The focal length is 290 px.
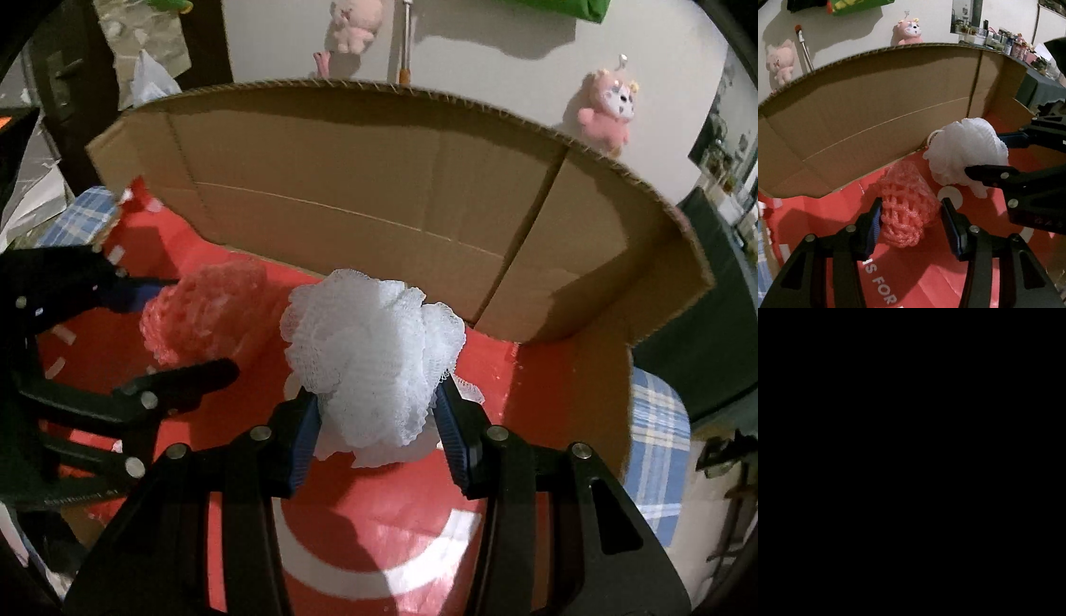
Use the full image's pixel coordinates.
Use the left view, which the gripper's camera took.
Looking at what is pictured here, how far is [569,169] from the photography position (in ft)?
0.274

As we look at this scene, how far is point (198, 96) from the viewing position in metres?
0.104

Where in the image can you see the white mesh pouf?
[375, 360]

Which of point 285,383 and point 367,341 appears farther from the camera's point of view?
point 285,383

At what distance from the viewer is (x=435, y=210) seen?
127 millimetres

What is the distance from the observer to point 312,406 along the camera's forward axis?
9.4 centimetres

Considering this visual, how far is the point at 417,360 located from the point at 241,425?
121 millimetres

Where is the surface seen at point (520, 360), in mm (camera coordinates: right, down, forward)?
(97, 39, 179)

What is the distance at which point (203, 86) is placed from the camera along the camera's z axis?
800mm

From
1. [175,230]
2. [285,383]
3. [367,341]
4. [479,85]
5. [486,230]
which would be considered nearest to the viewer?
[367,341]

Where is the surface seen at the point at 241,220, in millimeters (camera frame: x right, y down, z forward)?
(-94, -57, 183)

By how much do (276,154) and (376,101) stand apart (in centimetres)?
6.2

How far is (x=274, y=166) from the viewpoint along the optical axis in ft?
0.447

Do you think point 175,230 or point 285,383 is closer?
point 285,383

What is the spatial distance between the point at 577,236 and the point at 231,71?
1.451 meters

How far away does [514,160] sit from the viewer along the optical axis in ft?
0.301

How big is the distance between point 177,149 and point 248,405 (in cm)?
17.3

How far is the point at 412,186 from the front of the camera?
12.1 cm
